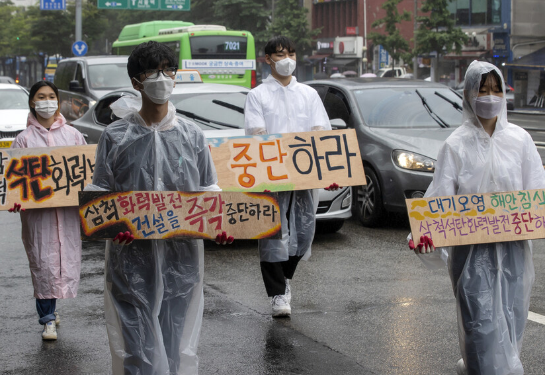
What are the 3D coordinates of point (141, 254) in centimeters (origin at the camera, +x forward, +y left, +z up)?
(367, 57, -29)

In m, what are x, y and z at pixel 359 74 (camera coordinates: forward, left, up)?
(56.82, -5.81, 7.55)

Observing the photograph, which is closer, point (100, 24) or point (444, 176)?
point (444, 176)

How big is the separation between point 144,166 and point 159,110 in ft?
0.83

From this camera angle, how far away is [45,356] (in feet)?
16.7

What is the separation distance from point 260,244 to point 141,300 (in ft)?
7.63

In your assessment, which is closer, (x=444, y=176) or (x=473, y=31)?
(x=444, y=176)

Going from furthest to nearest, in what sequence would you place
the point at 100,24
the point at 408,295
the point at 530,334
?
the point at 100,24 → the point at 408,295 → the point at 530,334

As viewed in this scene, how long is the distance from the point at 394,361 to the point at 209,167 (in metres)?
1.82

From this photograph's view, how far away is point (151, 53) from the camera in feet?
12.1

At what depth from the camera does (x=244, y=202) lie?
3821 millimetres

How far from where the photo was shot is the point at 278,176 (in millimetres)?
5683

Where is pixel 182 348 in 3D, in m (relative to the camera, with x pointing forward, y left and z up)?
(3.73, 0.39, -0.70)

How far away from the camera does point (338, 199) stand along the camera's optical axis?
28.7 ft

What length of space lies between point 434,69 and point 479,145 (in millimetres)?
42141

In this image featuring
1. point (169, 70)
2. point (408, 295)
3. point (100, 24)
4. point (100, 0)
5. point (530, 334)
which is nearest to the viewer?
point (169, 70)

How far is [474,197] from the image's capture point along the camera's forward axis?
3829 mm

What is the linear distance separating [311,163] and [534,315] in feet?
6.13

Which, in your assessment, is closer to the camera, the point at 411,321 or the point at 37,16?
the point at 411,321

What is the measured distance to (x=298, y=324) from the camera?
226 inches

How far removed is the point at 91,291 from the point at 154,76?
344 cm

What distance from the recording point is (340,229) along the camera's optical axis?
946 cm
